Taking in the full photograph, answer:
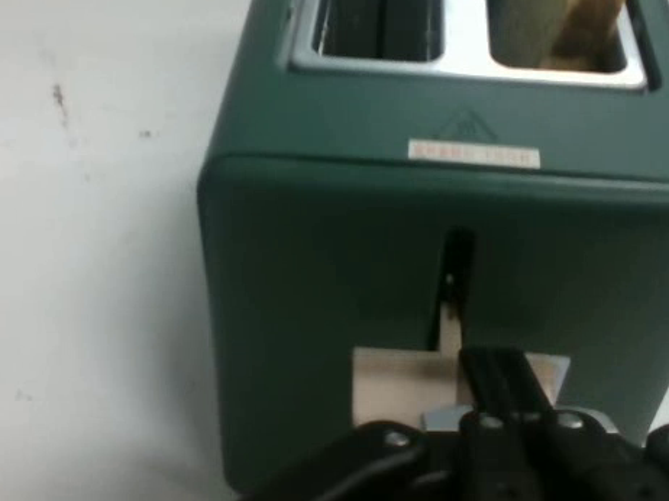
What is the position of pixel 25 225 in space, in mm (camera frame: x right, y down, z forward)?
(-133, -11, 383)

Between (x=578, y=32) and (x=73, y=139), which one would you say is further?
(x=73, y=139)

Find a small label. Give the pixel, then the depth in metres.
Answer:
(471, 152), 0.197 metres

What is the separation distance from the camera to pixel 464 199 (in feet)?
0.62

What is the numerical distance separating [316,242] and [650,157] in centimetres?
7.8

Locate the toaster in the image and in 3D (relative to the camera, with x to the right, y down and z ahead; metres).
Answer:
[317, 297], at (-0.004, 0.012, 0.214)

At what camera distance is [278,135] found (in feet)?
0.65

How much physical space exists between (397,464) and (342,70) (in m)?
0.11

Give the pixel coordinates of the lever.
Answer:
(394, 391)

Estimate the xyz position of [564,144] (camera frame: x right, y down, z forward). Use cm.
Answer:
(5.2, -2.4, 20.0)

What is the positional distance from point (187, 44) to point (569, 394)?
32.3cm

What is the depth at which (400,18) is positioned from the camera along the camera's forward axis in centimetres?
29.0

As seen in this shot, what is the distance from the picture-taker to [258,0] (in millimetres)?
238

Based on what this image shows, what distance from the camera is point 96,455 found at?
306mm

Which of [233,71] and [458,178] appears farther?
[233,71]

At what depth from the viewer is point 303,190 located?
7.52 inches

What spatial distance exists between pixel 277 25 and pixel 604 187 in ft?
0.31

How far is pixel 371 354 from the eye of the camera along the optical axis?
0.22 m

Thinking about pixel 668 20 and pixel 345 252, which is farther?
pixel 668 20

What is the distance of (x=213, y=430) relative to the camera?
12.34 inches
